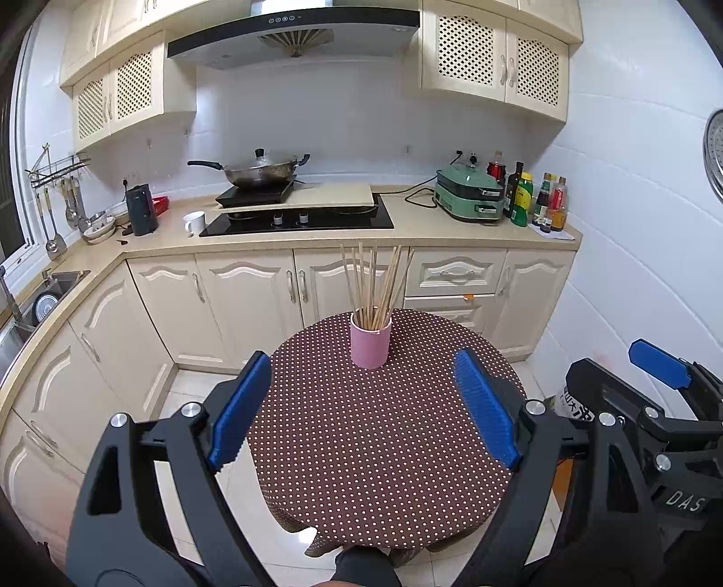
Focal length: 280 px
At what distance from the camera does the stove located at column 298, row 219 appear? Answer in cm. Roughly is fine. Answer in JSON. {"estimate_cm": 101}
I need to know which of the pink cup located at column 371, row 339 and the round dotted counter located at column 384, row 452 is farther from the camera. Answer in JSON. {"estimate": "pink cup"}
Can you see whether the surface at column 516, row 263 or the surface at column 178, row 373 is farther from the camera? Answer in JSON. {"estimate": "surface at column 178, row 373"}
